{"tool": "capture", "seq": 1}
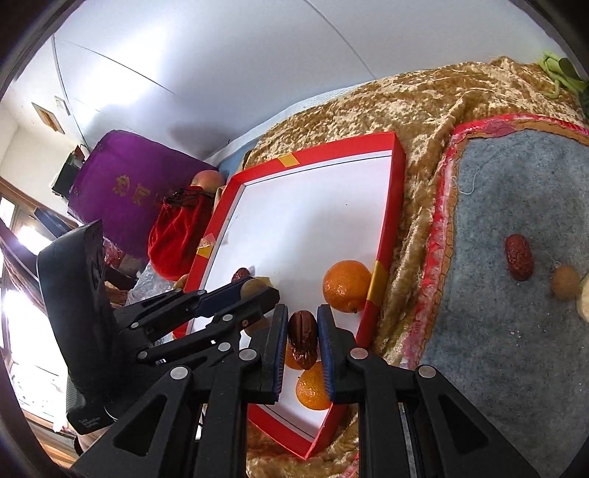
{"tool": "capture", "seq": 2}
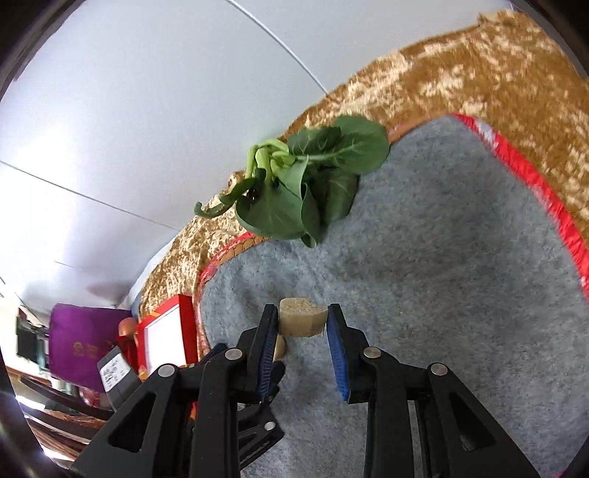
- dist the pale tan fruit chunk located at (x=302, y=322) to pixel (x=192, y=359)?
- ~26.5 cm
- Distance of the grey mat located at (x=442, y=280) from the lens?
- ~13.8 cm
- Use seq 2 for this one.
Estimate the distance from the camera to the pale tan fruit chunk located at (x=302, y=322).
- ~11.2 cm
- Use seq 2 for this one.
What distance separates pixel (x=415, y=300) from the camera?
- ~14.8 cm
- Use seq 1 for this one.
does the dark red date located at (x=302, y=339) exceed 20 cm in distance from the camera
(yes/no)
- No
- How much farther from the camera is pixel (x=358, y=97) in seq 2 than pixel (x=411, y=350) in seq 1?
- 10.1 cm
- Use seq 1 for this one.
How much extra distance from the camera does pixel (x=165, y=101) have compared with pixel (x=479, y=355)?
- ~31.6 cm
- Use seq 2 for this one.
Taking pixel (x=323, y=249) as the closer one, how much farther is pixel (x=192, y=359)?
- ~8.7 cm
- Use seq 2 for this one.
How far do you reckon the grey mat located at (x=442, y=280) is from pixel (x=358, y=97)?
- ~21.9 cm
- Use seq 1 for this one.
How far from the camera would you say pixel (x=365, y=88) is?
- ~24.0 cm
